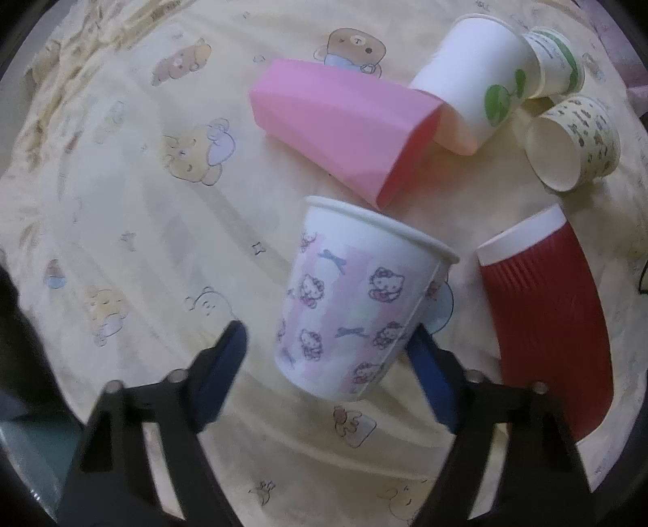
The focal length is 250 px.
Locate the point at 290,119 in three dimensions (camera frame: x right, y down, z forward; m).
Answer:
(-0.018, -0.070, 0.110)

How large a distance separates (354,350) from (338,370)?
0.43 inches

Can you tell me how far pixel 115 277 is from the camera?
0.157m

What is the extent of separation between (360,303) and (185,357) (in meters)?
0.137

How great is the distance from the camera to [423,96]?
9.2cm

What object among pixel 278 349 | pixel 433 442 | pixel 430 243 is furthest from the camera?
pixel 433 442

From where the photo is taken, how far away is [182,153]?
155 mm

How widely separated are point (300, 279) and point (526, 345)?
0.112 meters

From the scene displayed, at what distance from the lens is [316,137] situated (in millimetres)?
107

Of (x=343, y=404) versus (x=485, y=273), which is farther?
(x=343, y=404)

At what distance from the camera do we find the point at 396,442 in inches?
5.16

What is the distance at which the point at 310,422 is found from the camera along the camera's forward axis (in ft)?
0.446

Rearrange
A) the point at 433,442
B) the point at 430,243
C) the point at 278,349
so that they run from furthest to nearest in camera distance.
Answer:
the point at 433,442 → the point at 278,349 → the point at 430,243

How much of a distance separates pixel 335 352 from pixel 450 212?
0.346 feet

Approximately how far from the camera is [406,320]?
0.279 ft

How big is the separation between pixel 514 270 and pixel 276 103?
0.469 feet

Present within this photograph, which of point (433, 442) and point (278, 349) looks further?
point (433, 442)

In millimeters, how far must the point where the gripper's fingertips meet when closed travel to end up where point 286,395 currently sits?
56

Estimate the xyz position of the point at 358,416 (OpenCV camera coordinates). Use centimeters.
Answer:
(2.1, 9.9, 13.6)

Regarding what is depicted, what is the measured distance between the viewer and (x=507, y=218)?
0.414 ft

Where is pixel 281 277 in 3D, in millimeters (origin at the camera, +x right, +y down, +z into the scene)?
(-26, 10, 145)

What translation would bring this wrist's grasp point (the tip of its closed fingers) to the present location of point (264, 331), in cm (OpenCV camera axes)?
(-3.7, 0.8, 1.4)

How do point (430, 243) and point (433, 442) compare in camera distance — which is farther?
point (433, 442)

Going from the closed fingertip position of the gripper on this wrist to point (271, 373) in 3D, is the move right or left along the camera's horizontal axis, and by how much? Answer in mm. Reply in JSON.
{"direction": "left", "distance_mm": 33}

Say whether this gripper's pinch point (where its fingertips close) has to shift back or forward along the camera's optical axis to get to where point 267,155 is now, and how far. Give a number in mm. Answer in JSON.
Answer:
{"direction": "forward", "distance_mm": 19}

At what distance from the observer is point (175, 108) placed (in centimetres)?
15.6

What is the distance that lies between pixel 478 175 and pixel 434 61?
0.247 feet
